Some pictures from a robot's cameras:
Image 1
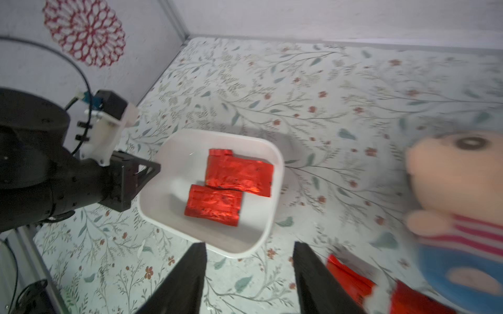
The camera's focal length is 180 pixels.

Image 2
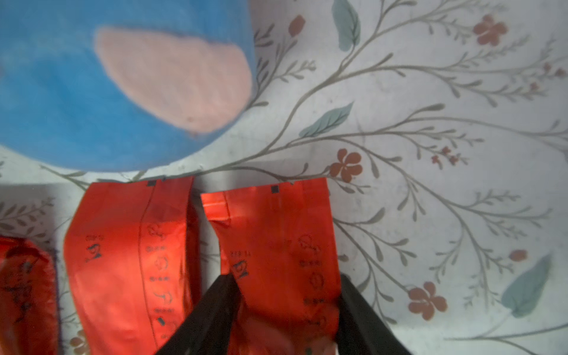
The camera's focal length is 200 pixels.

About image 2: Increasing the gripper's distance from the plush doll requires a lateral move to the right.
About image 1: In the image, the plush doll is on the right.
